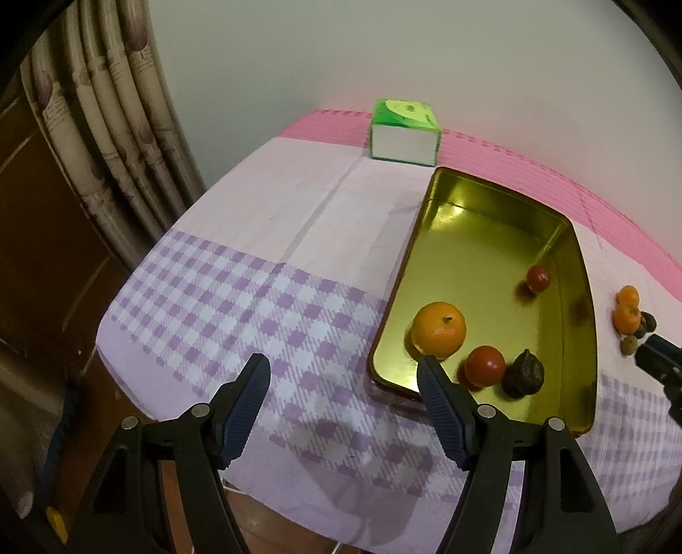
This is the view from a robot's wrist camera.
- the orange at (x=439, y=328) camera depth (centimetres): 17
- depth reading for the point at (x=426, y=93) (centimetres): 37
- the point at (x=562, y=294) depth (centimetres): 21
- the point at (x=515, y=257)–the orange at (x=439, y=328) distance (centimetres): 16
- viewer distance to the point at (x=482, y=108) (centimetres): 35
